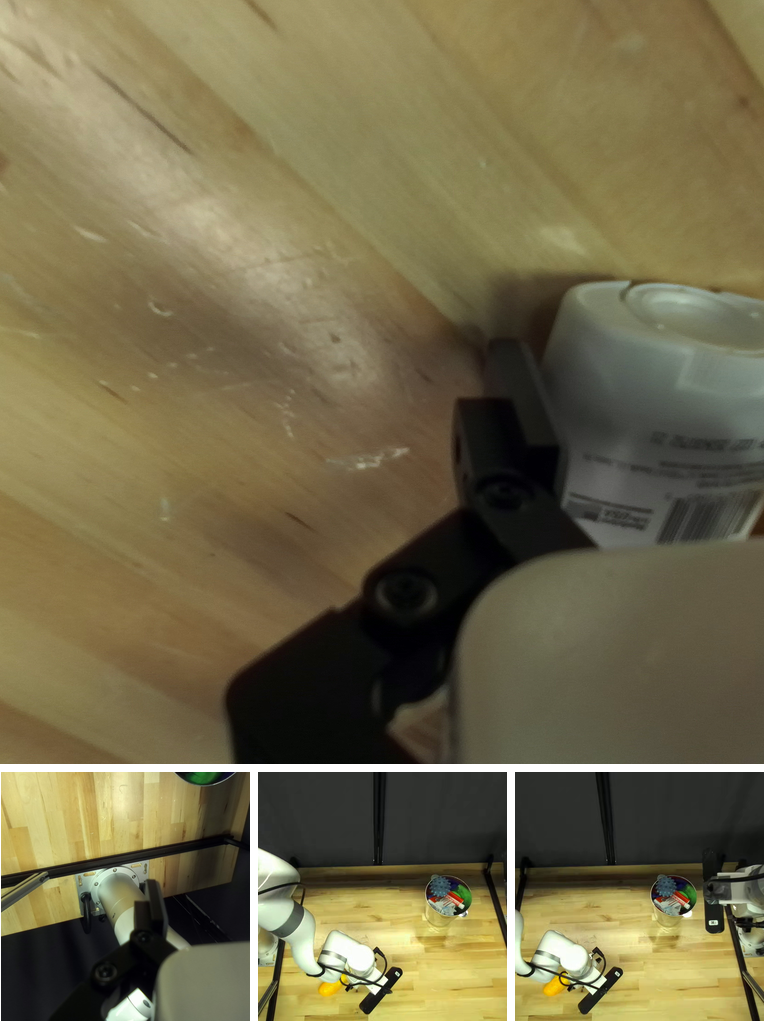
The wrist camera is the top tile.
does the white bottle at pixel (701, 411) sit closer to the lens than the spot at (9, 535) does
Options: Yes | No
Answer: Yes
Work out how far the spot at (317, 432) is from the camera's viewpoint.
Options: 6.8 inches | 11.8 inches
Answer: 6.8 inches
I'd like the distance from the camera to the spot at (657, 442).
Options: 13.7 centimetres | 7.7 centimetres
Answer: 13.7 centimetres
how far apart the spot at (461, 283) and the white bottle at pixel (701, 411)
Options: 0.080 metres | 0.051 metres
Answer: 0.051 metres
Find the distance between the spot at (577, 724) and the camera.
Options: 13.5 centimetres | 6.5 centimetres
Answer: 6.5 centimetres
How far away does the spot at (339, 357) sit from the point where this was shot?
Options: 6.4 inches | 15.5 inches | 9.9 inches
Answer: 6.4 inches
